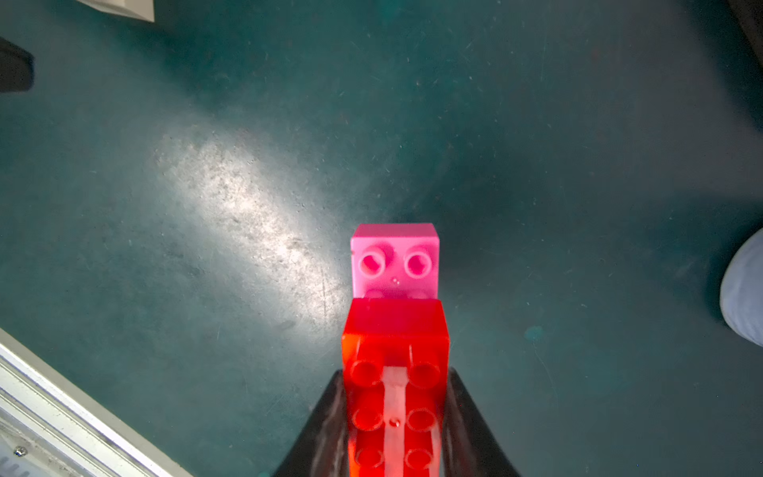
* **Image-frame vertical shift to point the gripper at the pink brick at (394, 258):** Up
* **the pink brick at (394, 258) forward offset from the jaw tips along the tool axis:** 0.02 meters
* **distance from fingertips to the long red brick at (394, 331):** 0.03 meters
